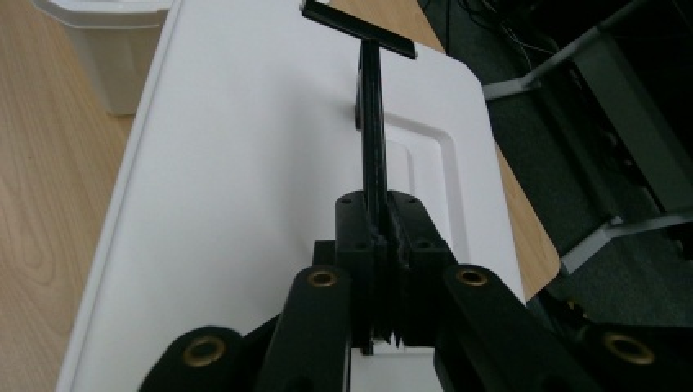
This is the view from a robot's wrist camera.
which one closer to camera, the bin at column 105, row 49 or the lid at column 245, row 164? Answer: The lid
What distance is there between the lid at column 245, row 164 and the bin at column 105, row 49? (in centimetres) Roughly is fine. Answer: 14cm
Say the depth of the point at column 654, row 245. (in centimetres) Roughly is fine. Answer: 170cm
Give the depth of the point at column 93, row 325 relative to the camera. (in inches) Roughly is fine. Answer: 4in
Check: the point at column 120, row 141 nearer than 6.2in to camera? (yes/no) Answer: No
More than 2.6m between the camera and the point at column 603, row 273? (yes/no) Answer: No
